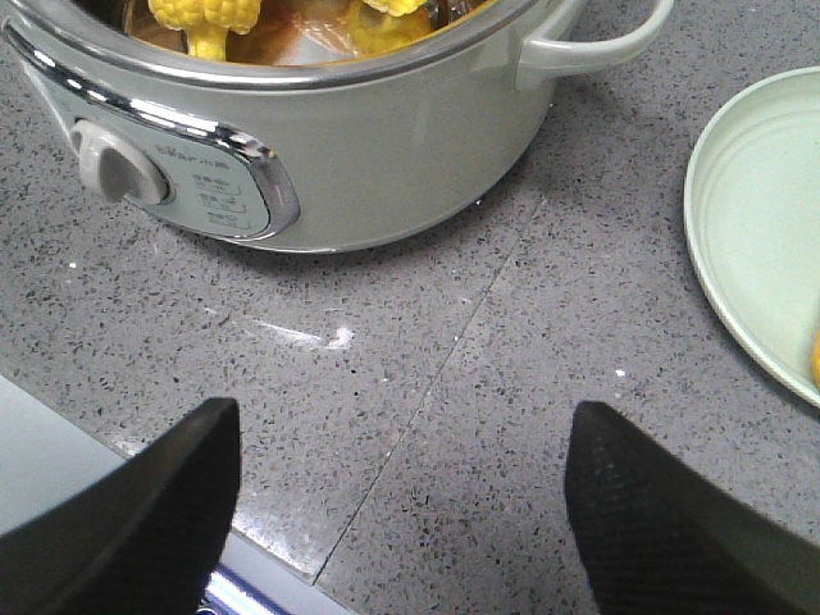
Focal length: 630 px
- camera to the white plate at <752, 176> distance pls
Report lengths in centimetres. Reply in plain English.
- The white plate at <752, 176> lies at roughly 34.1 centimetres from the camera.
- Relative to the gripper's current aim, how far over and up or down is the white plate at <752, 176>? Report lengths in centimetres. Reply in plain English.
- To face the white plate at <752, 176> head-on, the hand should translate 18.4 centimetres right and 0.4 centimetres up.
